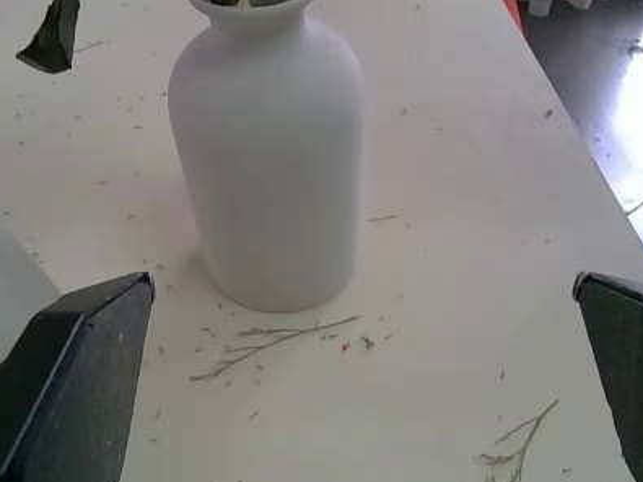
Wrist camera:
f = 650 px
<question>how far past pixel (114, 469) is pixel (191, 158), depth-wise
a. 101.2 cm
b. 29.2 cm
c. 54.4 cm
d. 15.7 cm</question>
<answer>d.</answer>
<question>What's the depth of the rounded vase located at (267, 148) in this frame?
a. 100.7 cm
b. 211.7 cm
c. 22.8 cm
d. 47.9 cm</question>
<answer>c.</answer>
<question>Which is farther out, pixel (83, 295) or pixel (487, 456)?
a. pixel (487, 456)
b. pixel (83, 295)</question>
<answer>a.</answer>
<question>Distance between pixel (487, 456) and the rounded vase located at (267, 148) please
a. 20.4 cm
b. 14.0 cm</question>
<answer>b.</answer>
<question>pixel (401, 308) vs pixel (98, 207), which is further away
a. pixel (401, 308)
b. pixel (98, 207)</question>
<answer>b.</answer>
